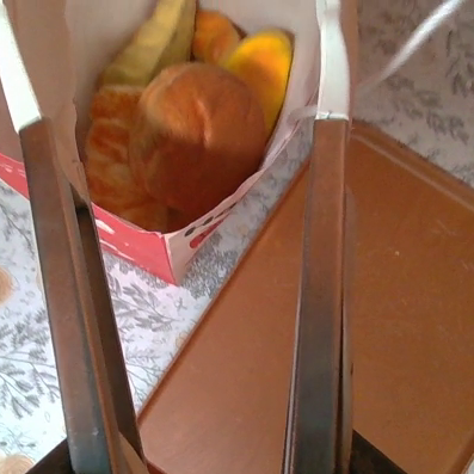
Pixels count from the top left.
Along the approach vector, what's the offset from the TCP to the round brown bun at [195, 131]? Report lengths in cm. 20.7 centimeters.
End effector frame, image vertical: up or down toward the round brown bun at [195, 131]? Up.
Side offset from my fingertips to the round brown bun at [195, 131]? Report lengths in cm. Left by 0.6 centimeters.
